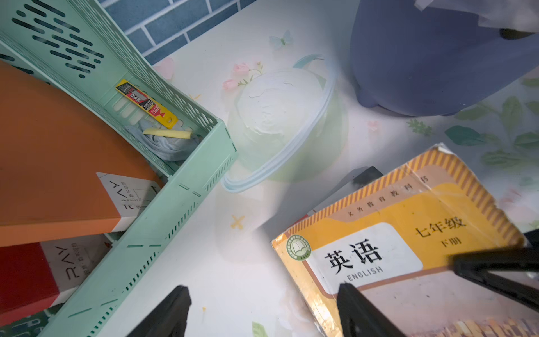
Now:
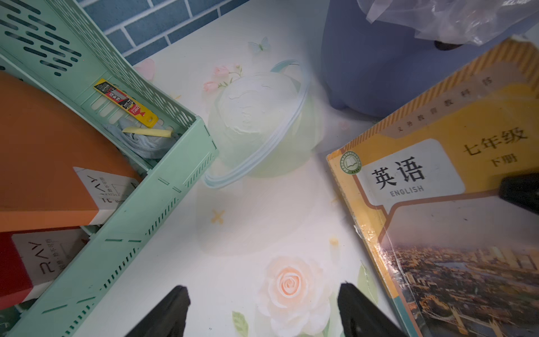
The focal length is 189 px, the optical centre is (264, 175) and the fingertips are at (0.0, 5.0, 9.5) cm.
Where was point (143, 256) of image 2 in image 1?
[163, 259]
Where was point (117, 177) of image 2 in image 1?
[138, 181]
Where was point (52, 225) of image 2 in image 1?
[77, 234]
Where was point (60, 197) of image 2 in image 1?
[84, 206]
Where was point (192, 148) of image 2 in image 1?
[213, 152]
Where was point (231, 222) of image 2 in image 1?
[250, 228]
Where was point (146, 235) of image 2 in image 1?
[166, 239]
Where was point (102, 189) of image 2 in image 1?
[123, 195]
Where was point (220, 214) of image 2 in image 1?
[240, 219]
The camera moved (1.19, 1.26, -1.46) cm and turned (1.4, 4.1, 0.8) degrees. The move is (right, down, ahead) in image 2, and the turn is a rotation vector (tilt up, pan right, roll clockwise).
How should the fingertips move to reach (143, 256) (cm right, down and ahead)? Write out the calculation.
Match in image 1: (163, 259)
Lens distortion: small
With the camera's turn undone = (163, 259) rotated by (-1.4, -4.1, -0.8) degrees = (145, 270)
Parallax in y = 270 - 256 = 14 px
Pixels from centre = 270 - 175 = 95 px
Depth = (focal length · move down - pixels from centre · move ahead) / parallax = (189 · 1.26 - 95 · (-1.46)) / 14 = (238.14 - (-138.7)) / 14 = 376.84 / 14 = 26.9 cm
Right of the camera ≈ -17.3 cm
Down from the camera ≈ 10.8 cm
Offset = (right, down, depth) - fingertips = (-17.3, 10.8, 26.9) - (0.0, 5.0, 9.5) = (-17.3, 5.8, 17.4) cm
Between the fingers? no
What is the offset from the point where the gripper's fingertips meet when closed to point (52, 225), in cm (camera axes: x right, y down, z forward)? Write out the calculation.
Match in image 1: (77, 234)
Lens distortion: small
With the camera's turn undone = (77, 234) rotated by (-1.4, -4.1, -0.8) degrees = (47, 247)
Parallax in y = 247 - 225 = 22 px
Pixels from centre = 247 - 175 = 72 px
Depth = (focal length · move down - pixels from centre · move ahead) / parallax = (189 · 1.26 - 72 · (-1.46)) / 22 = (238.14 - (-105.12)) / 22 = 343.26 / 22 = 15.6 cm
Right of the camera ≈ -17.7 cm
Down from the camera ≈ 3.8 cm
Offset = (right, down, depth) - fingertips = (-17.7, 3.8, 15.6) - (0.0, 5.0, 9.5) = (-17.7, -1.2, 6.1) cm
Between the fingers? no
